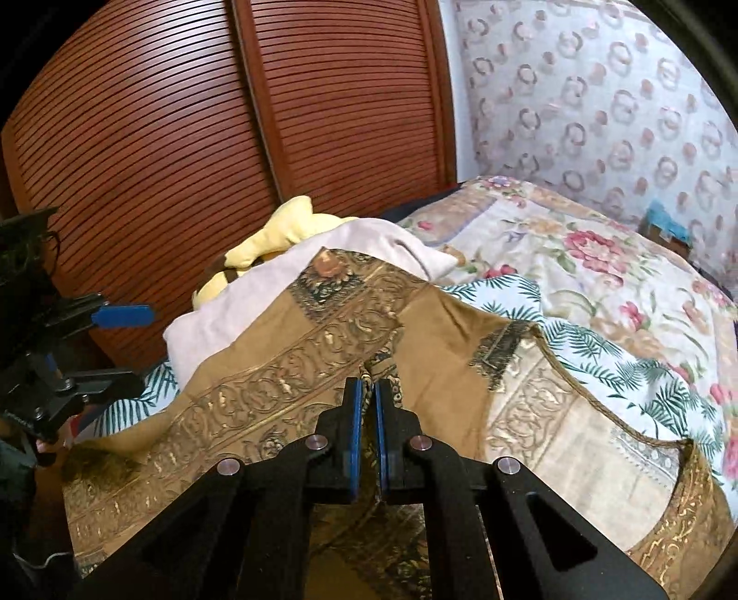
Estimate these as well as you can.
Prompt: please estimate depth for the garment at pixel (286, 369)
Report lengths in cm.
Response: Close to 16.5 centimeters.

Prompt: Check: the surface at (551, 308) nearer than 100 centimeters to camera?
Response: Yes

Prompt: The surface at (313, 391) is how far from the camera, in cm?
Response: That's 15.5 centimeters.

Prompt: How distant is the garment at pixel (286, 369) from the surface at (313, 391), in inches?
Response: The distance is about 0.9 inches.

